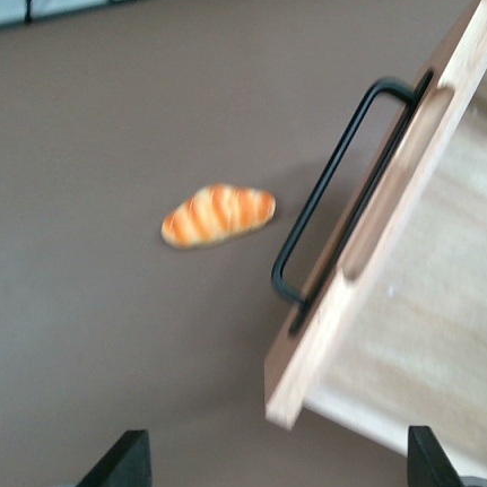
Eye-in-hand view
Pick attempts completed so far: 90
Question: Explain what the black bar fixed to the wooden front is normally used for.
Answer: It is gripped to pull the drawer open or push it shut.

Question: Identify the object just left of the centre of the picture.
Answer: It is a striped item that looks like a toy bread roll or croissant.

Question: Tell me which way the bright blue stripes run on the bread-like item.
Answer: Its stripes are orange, not blue.

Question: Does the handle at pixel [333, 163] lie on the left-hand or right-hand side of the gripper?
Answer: right

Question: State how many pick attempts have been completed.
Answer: 90 pick attempts have been completed so far.

